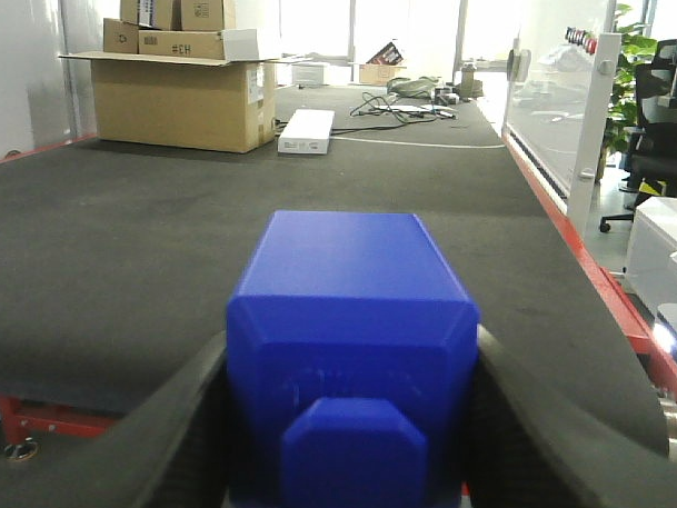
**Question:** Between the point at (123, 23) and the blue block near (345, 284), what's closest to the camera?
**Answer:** the blue block near (345, 284)

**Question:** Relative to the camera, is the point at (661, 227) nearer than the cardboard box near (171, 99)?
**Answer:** no

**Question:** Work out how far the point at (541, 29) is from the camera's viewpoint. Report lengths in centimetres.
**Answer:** 161.9 centimetres

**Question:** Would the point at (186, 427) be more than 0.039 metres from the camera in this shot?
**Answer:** yes

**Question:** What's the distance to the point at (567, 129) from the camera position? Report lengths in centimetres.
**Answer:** 121.9 centimetres

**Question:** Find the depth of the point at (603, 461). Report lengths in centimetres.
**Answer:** 7.1 centimetres

